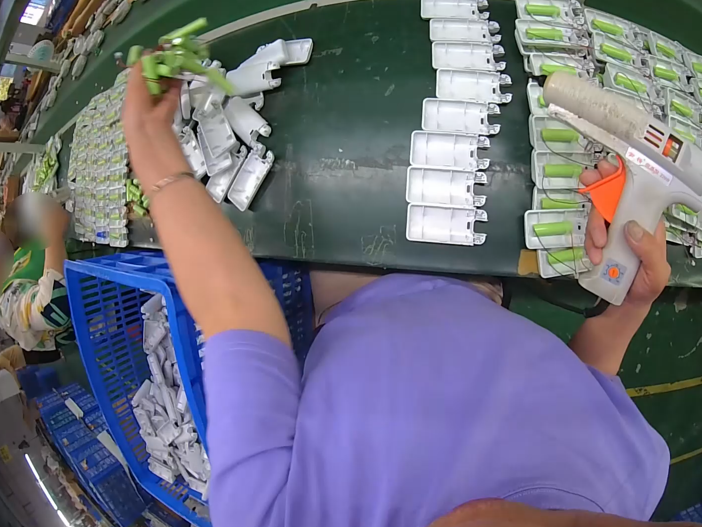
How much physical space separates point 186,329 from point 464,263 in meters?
0.34

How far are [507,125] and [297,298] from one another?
54.2cm

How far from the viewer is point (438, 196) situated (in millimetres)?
347

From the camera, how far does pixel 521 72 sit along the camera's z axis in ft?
0.95

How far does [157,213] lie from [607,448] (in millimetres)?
424

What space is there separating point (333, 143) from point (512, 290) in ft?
1.19

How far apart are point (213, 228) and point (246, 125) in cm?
22.2

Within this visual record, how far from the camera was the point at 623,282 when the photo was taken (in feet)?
0.59

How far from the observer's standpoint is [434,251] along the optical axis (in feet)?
1.19

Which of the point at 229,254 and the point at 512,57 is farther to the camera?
the point at 512,57

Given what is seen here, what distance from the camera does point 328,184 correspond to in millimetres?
395

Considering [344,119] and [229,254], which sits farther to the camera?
[344,119]

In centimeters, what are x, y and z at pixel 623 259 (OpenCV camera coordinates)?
(21.9, -0.3, 17.5)

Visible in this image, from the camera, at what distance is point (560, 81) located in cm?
17.4

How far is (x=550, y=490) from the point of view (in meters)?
0.12

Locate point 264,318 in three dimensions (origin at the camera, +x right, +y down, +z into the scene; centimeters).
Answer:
(-7.8, 4.9, 26.6)

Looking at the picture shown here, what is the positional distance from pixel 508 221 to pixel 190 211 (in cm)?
34.6

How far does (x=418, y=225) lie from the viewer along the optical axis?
359 mm

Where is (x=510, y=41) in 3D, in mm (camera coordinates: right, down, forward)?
(195, -293, 281)

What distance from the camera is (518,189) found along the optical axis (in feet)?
1.06
